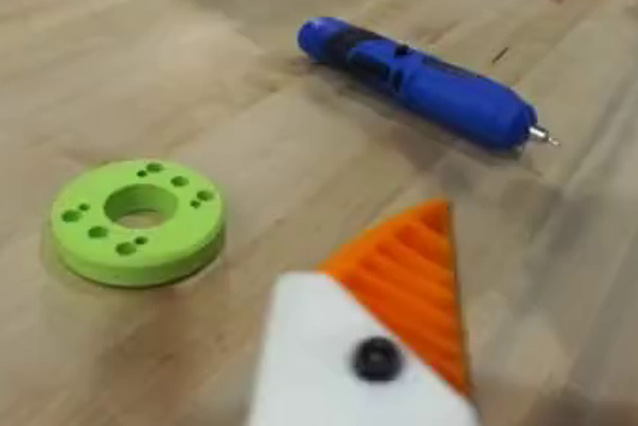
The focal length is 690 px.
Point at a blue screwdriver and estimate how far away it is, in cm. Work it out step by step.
Pixel: (436, 88)
Opposite edges: (308, 23), (548, 143)
Span in the image = sqrt((548 - 308)^2 + (143 - 23)^2) = 268 px
Physical span: about 21.6 cm
Distance = focal length * physical span / span in the image = 690 * 21.6 / 268 = 55.6 cm
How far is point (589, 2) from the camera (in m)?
0.81
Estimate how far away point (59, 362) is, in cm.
31.5
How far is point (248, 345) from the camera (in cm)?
34.1
